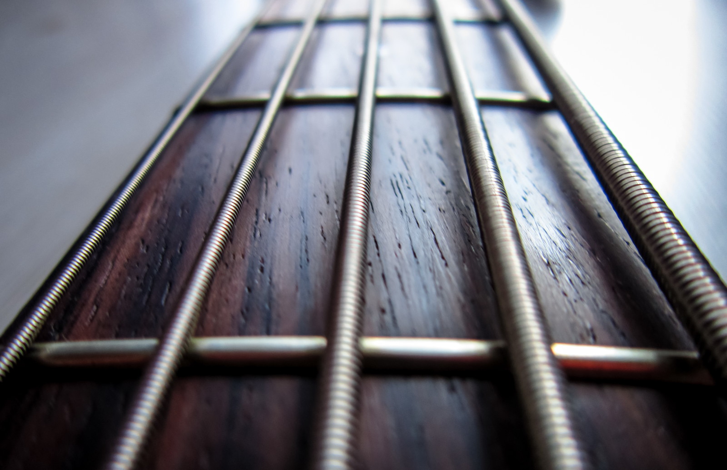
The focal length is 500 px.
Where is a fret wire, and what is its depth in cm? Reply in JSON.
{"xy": [376, 357], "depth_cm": 4.1}
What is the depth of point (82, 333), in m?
0.045
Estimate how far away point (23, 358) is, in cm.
4.3
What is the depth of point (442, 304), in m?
0.045
